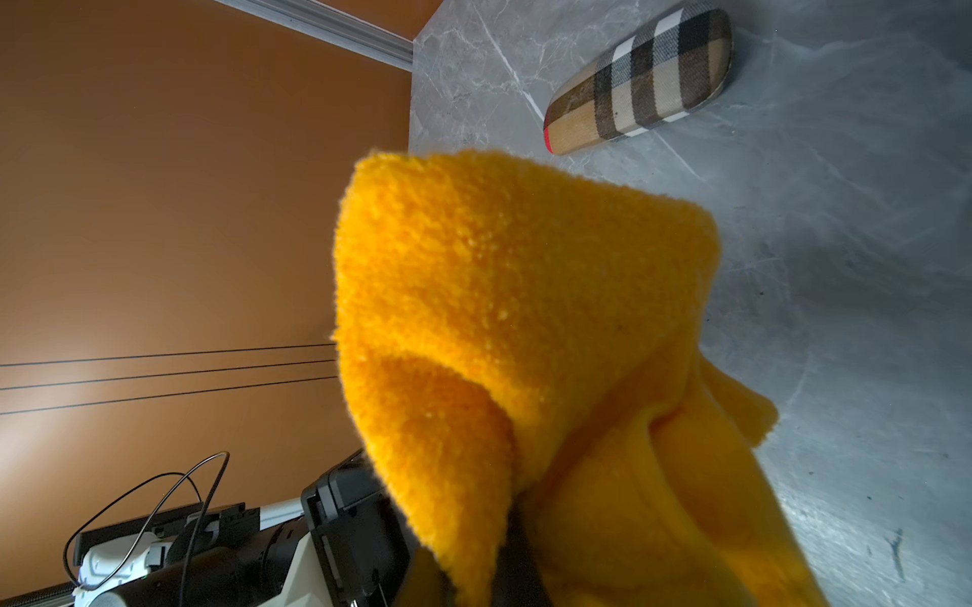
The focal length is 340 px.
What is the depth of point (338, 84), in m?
0.72
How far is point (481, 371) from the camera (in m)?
0.06
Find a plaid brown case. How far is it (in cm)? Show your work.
Position in the image: (659, 74)
Edge pixels: (618, 44), (658, 123)
Apparent size = sqrt((658 - 618)^2 + (123 - 44)^2) = 89 px
Physical size: about 6.6 cm
Depth = focal length * physical size / apparent size = 340 * 6.6 / 89 = 25.2 cm
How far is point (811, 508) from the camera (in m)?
0.19
